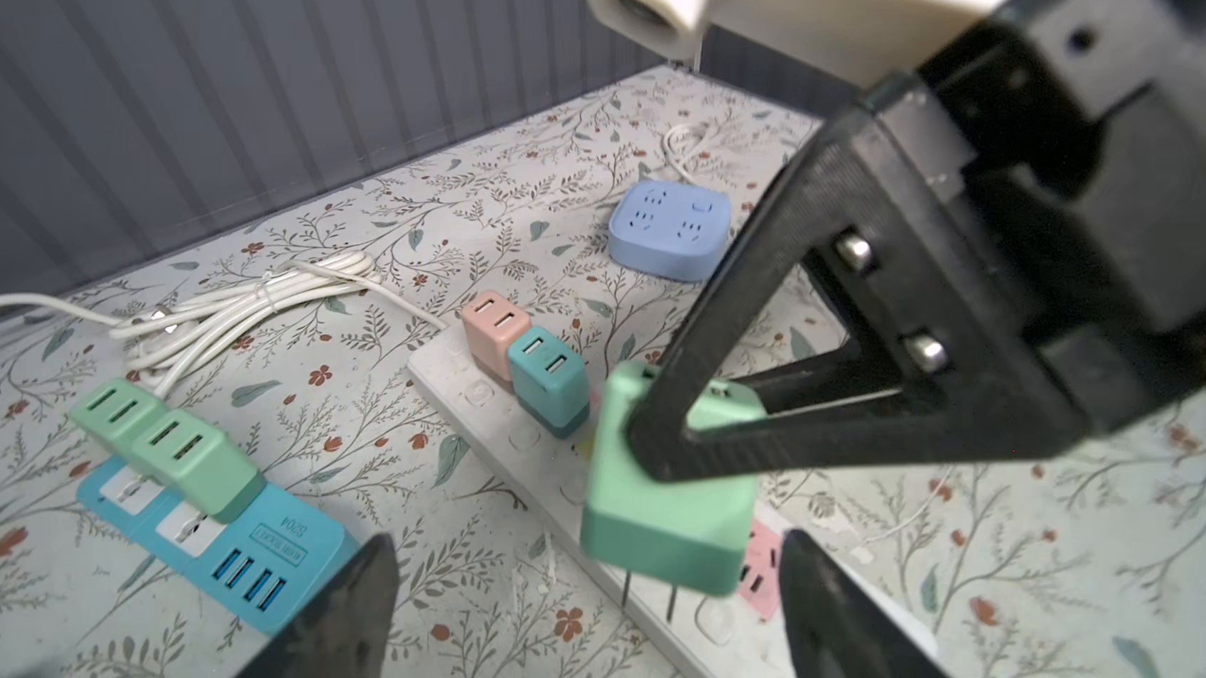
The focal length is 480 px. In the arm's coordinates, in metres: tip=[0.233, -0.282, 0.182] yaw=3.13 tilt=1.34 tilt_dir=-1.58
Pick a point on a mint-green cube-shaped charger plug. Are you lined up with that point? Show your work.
Mint-green cube-shaped charger plug: at (185, 453)
Where the gripper would land, going straight down: below the image
Offset right in the image ≈ -0.190 m
Offset up in the image ≈ 0.089 m
Image right, in the arm's axes = (cos(yaw), sin(yaw)) = (cos(3.13), sin(3.13)) = (-1.000, 0.012)
Image up, in the arm's axes = (-sin(yaw), cos(yaw)) = (-0.012, -1.000)
Move = offset right * image right + offset up * image up = -0.190 * (-1.000, 0.012) + 0.089 * (-0.012, -1.000) = (0.189, -0.091) m
Goal = tip + move = (0.233, -0.282) + (0.189, -0.091) = (0.422, -0.373) m
Distance to move = sqrt(0.189^2 + (-0.091)^2) = 0.210 m
Lined up (within 0.02 m)? 0.210 >= 0.02, so no
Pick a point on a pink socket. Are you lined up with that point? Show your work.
Pink socket: at (494, 319)
Where the gripper would land, going straight down: below the image
Offset right in the image ≈ -0.054 m
Offset up in the image ≈ 0.160 m
Image right, in the arm's axes = (cos(yaw), sin(yaw)) = (cos(3.13), sin(3.13)) = (-1.000, 0.012)
Image up, in the arm's axes = (-sin(yaw), cos(yaw)) = (-0.012, -1.000)
Move = offset right * image right + offset up * image up = -0.054 * (-1.000, 0.012) + 0.160 * (-0.012, -1.000) = (0.052, -0.161) m
Goal = tip + move = (0.233, -0.282) + (0.052, -0.161) = (0.285, -0.443) m
Distance to move = sqrt(0.052^2 + (-0.161)^2) = 0.169 m
Lined up (within 0.02 m)? 0.169 >= 0.02, so no
